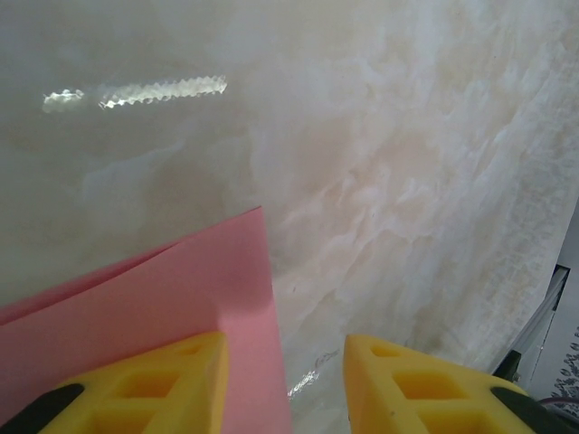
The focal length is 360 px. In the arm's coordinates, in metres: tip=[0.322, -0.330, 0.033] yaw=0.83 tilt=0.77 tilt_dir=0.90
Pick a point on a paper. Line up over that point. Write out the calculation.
Paper: at (205, 282)
Spot straight below the gripper: (252, 324)
Gap right in the picture ≈ -0.014 m
Gap up in the picture ≈ 0.020 m
Picture right, in the arm's axes = (cos(yaw), sin(yaw)) = (cos(0.83), sin(0.83)) = (0.675, 0.738)
Picture up, in the arm's axes = (-sin(yaw), cos(yaw)) = (-0.738, 0.675)
Move = gap right × picture right + gap up × picture up = -0.014 × (0.675, 0.738) + 0.020 × (-0.738, 0.675) = (-0.024, 0.003) m
Goal = tip + move = (0.322, -0.330) + (-0.024, 0.003) = (0.298, -0.327) m
Length of the move = √((-0.024)² + 0.003²) = 0.024 m
Lined up before moving (within 0.02 m)? 0.024 ≥ 0.02, so no
